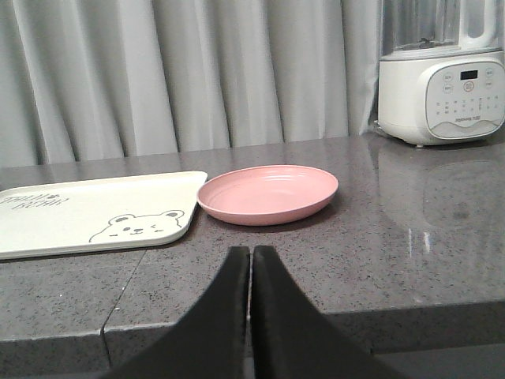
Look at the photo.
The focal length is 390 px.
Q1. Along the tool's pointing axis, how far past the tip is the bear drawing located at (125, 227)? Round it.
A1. Approx. 36 centimetres.

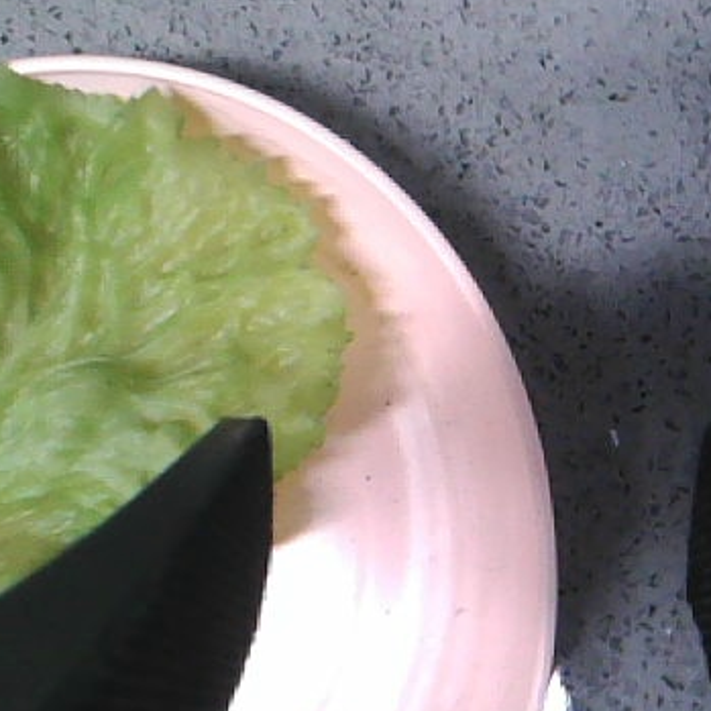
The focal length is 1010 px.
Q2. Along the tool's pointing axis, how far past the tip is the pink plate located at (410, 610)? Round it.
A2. Approx. 6 centimetres.

